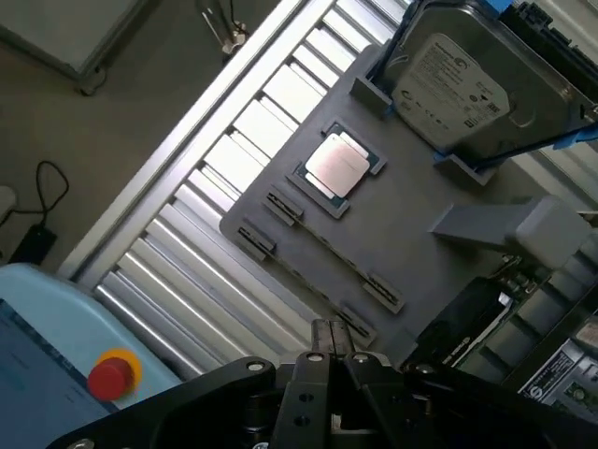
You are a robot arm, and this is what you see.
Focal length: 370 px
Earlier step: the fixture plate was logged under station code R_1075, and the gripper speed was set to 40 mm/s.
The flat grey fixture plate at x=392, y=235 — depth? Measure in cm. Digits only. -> 31.6
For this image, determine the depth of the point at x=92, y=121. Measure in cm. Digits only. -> 116.3
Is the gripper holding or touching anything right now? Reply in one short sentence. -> The gripper doesn't appear to be holding anything.
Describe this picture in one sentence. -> A wrist camera looks down past a black gripper at a dark grey fixture plate holding computer parts, including a processor and a hard drive, on a metal roller conveyor, with a red emergency stop button at the lower left.
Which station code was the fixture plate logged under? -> Station code R_1075
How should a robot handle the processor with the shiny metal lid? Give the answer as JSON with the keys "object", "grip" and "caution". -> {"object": "processor", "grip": "hold it lightly by opposite edges", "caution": "avoid touching the contacts underneath and keep it level when lifting"}
